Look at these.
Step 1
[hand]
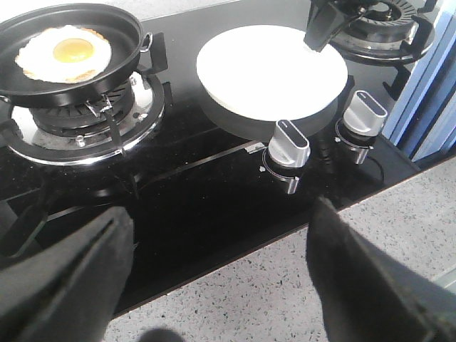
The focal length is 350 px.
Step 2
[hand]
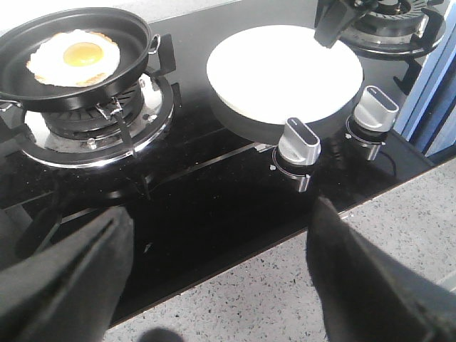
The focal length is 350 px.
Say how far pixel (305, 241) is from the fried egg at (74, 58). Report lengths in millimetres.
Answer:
281 mm
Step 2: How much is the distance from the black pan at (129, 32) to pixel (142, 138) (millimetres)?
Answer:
120 mm
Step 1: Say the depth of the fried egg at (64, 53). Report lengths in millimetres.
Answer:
347 mm
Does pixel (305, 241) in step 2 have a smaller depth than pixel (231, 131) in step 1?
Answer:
yes
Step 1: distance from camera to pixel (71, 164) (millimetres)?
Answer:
342 mm
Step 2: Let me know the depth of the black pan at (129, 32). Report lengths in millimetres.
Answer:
383 mm
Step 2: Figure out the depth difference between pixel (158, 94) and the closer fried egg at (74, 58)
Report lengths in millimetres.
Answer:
63 mm
